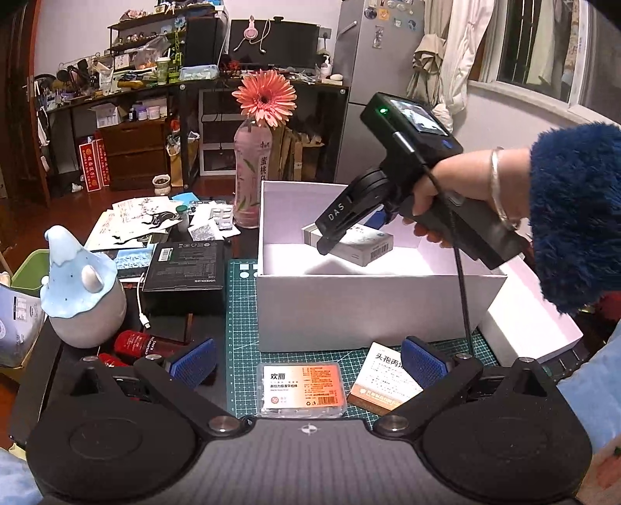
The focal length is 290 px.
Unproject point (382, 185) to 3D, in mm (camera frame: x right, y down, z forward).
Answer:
(63, -75, 237)

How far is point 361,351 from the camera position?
0.327 m

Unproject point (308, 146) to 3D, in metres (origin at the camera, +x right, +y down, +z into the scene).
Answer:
(-0.010, -0.808, 1.751)

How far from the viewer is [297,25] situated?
1.416 meters

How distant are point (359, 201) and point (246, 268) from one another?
225 mm

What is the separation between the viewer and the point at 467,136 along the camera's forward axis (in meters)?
1.282

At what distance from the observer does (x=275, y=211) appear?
432mm

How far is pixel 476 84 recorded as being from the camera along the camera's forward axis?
42.54 inches

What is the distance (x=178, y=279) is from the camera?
0.321 m

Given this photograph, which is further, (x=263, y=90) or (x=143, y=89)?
(x=143, y=89)

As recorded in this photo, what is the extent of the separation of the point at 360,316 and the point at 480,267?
187 mm

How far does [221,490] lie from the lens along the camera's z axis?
0.039m

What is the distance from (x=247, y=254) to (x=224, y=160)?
5.613ft

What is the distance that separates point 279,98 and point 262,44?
1.667 m

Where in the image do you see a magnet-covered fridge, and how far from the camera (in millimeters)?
(373, 78), 1361 millimeters

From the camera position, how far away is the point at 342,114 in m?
1.549

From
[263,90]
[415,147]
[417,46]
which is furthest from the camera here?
[417,46]

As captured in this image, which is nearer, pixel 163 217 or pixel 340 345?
pixel 340 345
